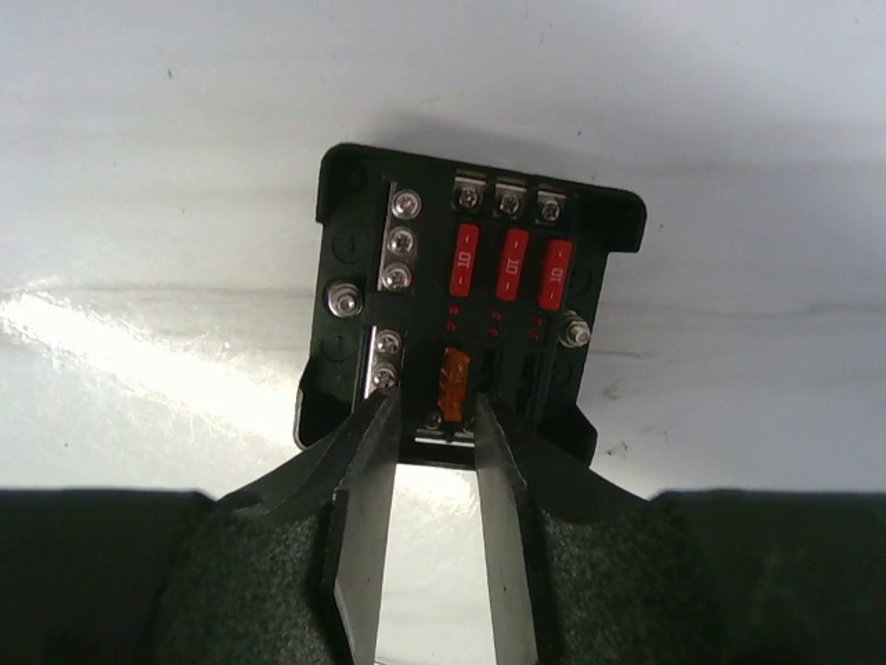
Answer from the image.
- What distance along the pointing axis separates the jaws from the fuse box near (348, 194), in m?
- 0.045m
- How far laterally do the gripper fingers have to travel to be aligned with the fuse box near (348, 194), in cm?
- 2.2cm left
